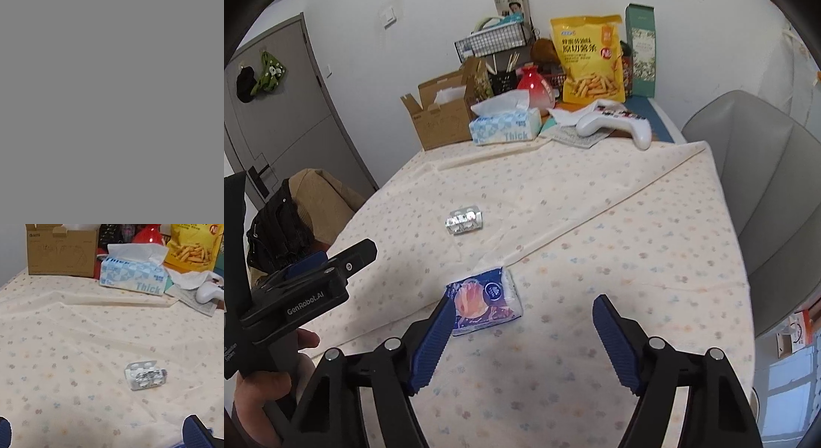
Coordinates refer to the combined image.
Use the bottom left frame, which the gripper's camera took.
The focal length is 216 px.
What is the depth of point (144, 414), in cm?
23.5
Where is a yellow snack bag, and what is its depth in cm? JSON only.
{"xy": [196, 228], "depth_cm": 52.9}
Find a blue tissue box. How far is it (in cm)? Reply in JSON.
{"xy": [133, 274], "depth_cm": 40.9}
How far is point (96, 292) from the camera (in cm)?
42.9
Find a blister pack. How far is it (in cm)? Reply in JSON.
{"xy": [146, 375], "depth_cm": 24.7}
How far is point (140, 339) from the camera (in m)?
0.329
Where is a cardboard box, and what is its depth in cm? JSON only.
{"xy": [61, 249], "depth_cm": 43.4}
